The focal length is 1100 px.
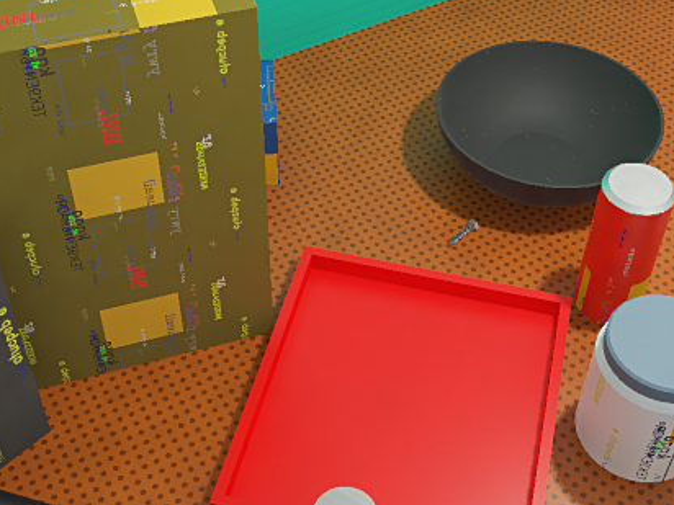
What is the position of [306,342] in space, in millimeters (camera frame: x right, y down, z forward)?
(-23, 70, 854)

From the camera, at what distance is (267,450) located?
2.587 ft

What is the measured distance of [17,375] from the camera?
73.6 cm

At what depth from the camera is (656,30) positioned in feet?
3.727

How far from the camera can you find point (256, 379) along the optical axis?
80.9cm

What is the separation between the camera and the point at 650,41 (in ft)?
3.684

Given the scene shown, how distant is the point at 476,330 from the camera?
863 millimetres

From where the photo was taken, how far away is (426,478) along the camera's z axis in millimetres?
775

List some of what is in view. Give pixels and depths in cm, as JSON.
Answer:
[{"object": "tray", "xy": [406, 414], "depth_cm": 81.0}, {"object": "bowl", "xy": [547, 120], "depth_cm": 102.6}]

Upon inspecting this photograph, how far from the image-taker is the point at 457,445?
2.601ft

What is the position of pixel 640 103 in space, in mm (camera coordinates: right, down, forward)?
(272, -133, 977)
